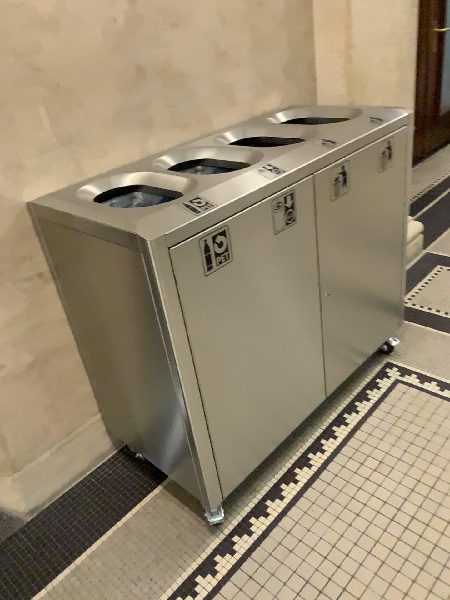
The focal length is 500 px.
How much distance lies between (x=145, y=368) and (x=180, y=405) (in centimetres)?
15

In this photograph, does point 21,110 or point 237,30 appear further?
point 237,30

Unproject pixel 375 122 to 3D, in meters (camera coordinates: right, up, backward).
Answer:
(0.52, 0.61, -1.73)

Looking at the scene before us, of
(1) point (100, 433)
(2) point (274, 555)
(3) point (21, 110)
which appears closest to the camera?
(3) point (21, 110)

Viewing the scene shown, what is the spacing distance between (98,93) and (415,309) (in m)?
1.74

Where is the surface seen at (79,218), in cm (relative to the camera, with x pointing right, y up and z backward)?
(-36, 20, -124)

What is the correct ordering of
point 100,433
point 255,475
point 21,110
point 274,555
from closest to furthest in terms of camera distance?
point 21,110 → point 274,555 → point 255,475 → point 100,433

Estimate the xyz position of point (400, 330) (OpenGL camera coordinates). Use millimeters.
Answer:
(784, -144, -2234)

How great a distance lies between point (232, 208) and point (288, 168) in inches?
9.4

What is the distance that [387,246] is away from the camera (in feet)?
6.10

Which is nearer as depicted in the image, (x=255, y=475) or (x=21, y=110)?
(x=21, y=110)

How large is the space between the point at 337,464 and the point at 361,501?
164mm

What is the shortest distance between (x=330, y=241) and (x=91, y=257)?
2.42 feet

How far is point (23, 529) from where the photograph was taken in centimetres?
168

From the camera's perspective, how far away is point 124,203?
1.48 metres

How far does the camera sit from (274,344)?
59.1 inches

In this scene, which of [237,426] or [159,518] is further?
[159,518]

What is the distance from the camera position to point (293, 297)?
1.50m

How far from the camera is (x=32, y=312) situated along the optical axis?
153cm

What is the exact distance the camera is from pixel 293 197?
1370 mm

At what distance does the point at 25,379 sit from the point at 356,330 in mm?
1163

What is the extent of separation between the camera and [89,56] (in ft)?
4.77

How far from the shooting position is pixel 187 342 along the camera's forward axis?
48.1 inches
